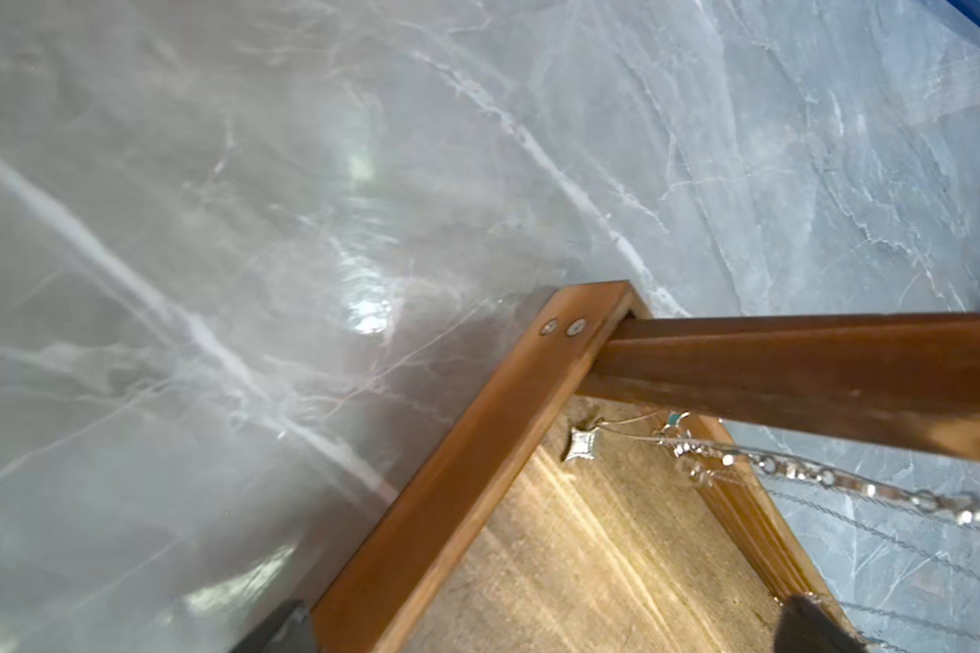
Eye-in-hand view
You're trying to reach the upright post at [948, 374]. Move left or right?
right

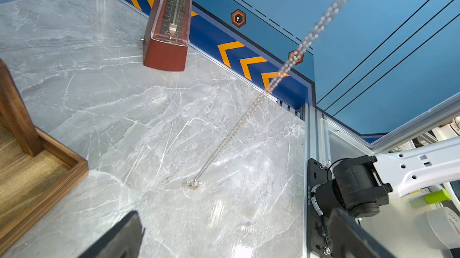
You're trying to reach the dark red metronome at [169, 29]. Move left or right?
left

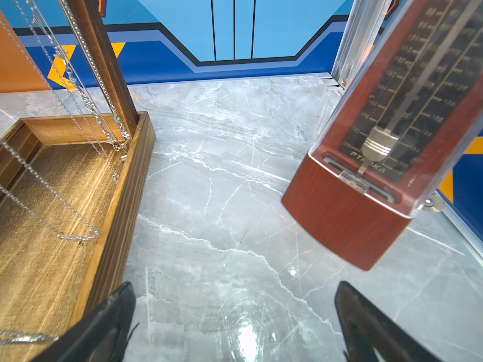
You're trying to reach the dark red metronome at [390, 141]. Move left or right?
right

